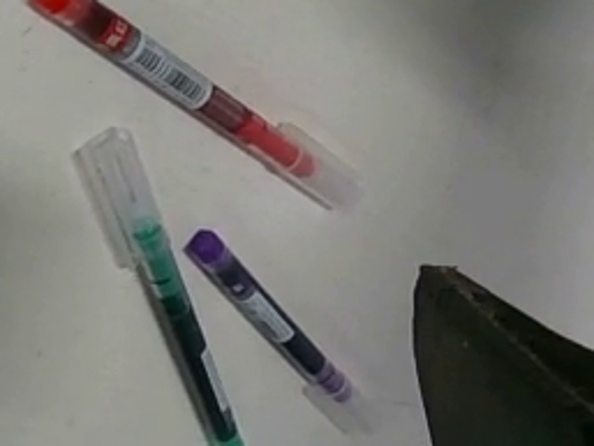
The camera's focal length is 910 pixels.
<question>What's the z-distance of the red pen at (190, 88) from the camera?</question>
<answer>24.4 centimetres</answer>
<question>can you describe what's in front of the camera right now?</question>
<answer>some capped pens with clear caps are scattered on a pale, plain surface, in red, green and purple. the red one has a barcode sticker on it, and the green one runs off the bottom edge of the view. a dark shape, probably part of the gripper, pokes in at the lower right.</answer>
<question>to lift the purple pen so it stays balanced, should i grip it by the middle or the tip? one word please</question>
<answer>middle</answer>
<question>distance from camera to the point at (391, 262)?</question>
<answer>35.4 centimetres</answer>
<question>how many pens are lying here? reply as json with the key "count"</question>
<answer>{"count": 3}</answer>
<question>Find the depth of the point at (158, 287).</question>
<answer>26.7 centimetres</answer>
